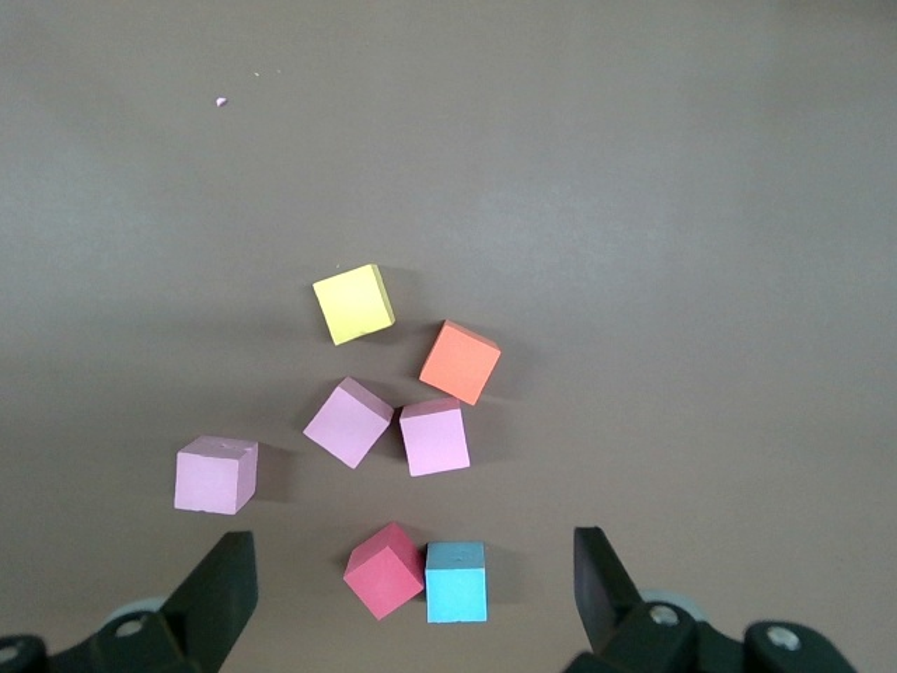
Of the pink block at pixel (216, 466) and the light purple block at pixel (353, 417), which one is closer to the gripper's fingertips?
the light purple block
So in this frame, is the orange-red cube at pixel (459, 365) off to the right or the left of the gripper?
right
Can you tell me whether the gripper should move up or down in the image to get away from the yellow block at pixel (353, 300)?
down
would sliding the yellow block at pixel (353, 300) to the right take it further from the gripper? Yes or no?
no
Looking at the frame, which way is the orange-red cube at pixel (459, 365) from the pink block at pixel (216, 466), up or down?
up
